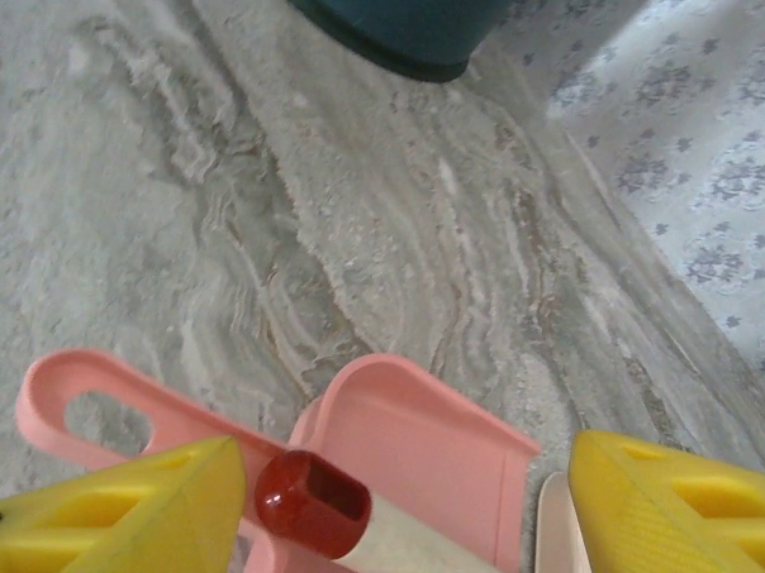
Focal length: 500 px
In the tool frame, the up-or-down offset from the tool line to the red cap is 4.6 cm down.
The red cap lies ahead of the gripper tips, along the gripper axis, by 2.7 cm.
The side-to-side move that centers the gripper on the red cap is 2.6 cm to the left.
